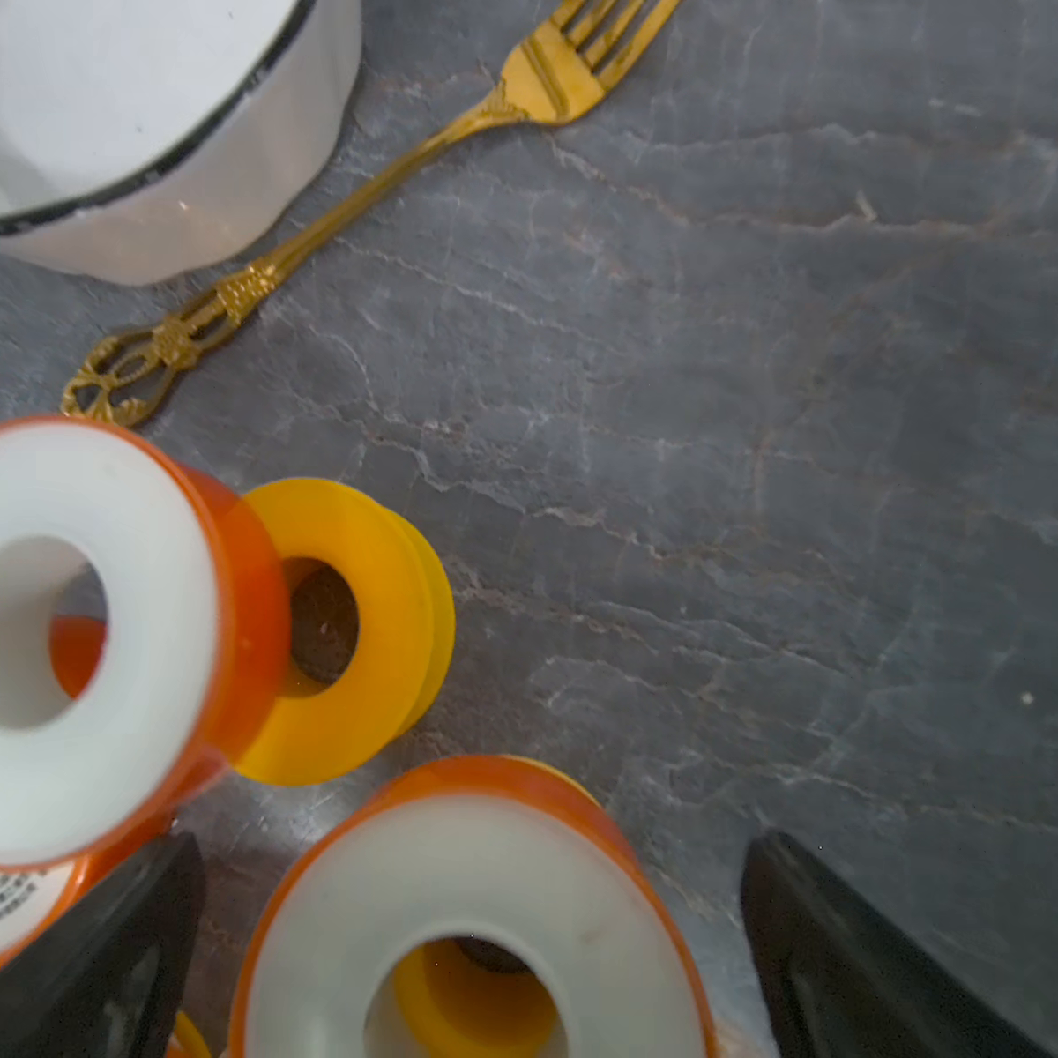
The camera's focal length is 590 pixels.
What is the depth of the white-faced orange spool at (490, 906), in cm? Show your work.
True size ≈ 6.3 cm
Edge pixels: (268, 906), (664, 906)
Size in the image = 664 − 268 = 396 px
Depth = focal length × true size ÷ size in the image = 590 × 6.3 ÷ 396 = 9.4 cm
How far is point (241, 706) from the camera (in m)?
0.11
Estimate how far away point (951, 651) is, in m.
0.13
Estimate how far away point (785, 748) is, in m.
0.13
